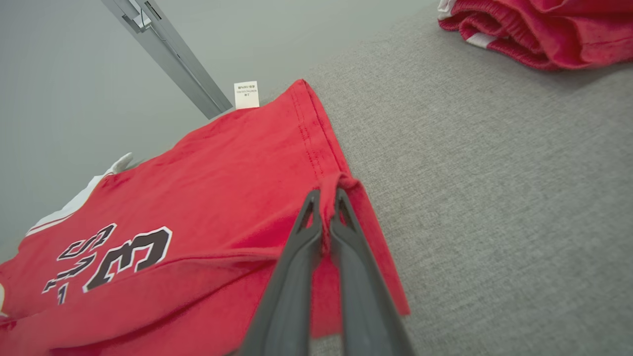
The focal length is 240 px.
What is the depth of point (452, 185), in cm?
13.7
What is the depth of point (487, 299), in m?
0.102
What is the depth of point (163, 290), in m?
0.134
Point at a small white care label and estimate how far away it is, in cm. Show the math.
Position in the image: (247, 95)
Endpoints: (245, 82), (247, 108)
Apparent span = sqrt((247 - 245)**2 + (108 - 82)**2) = 26 px
Actual span ~ 3.0 cm
Depth = focal length * actual span / apparent span = 240 * 3.0 / 26 = 27.7 cm
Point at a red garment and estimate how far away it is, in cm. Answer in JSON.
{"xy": [203, 206], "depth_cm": 19.4}
